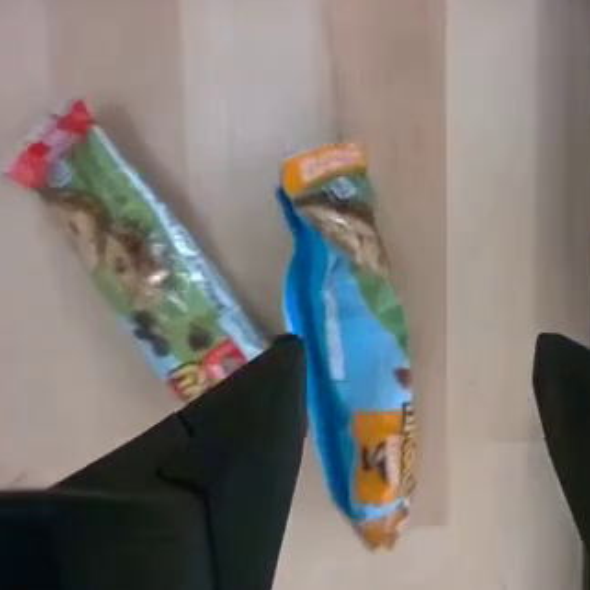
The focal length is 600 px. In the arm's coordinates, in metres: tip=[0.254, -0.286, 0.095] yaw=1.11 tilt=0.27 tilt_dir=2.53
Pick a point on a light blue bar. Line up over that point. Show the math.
Light blue bar: at (351, 361)
Where the gripper would land: (398, 296)
Error right in the image ≈ -0.014 m
Error up in the image ≈ -0.021 m
Image right, in the arm's axes = (cos(yaw), sin(yaw)) = (cos(1.11), sin(1.11)) = (0.445, 0.896)
Image up, in the arm's axes = (-sin(yaw), cos(yaw)) = (-0.896, 0.445)
Move = error right × image right + error up × image up = -0.014 × (0.445, 0.896) + (-0.021) × (-0.896, 0.445) = (0.013, -0.022) m
New position = tip + move = (0.254, -0.286) + (0.013, -0.022) = (0.267, -0.308) m
Distance to move = √(0.013² + (-0.022)²) = 0.026 m
Lined up to begin with (within 0.02 m)? 0.026 ≥ 0.02, so no
